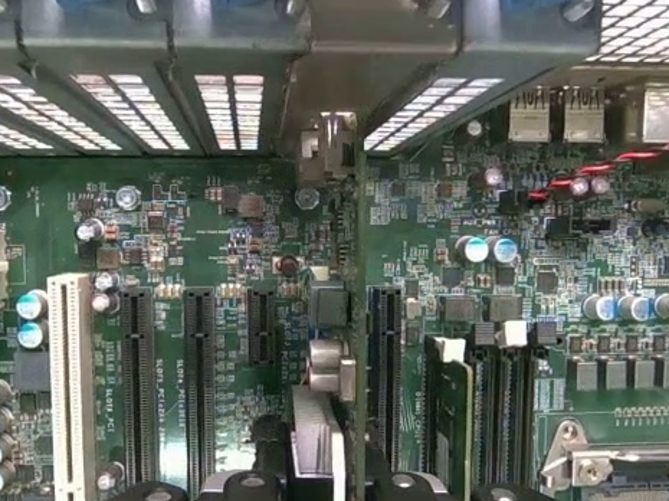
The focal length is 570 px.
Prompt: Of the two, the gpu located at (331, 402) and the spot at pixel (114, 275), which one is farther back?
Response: In this photo, of the gpu located at (331, 402) and the spot at pixel (114, 275), the more distant one is the spot at pixel (114, 275).

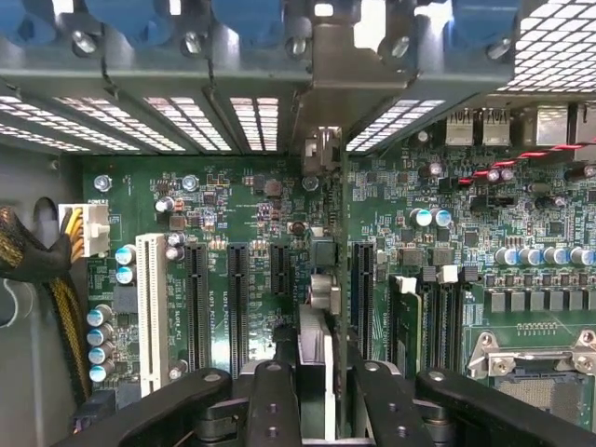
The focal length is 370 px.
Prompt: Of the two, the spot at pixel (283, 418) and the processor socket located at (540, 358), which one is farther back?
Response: In this photo, of the spot at pixel (283, 418) and the processor socket located at (540, 358), the more distant one is the processor socket located at (540, 358).

